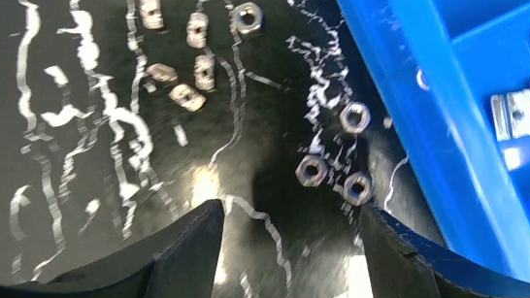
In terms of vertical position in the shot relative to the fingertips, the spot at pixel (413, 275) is further down.
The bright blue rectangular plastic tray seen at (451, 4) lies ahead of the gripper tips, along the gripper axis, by 0.09 m.
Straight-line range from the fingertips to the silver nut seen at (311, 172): 0.04 m.
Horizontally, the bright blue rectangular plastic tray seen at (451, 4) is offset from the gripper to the right.
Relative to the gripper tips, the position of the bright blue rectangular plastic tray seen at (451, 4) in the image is higher.
